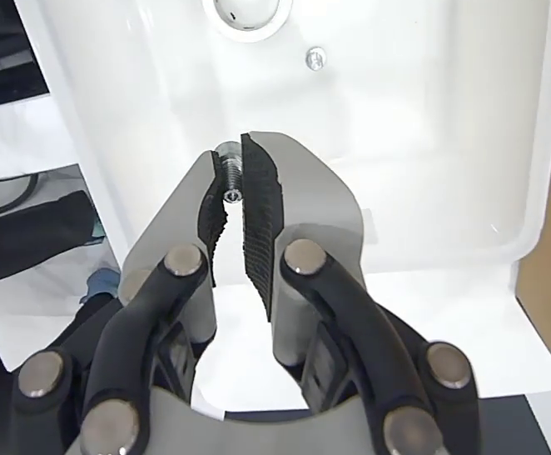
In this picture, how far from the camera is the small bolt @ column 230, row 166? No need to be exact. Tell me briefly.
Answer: Close to 126 mm.
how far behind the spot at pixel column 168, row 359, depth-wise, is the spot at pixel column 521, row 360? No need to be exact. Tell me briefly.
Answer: Depth difference is 292 mm.
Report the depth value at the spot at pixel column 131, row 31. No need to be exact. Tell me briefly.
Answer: Depth: 222 mm.
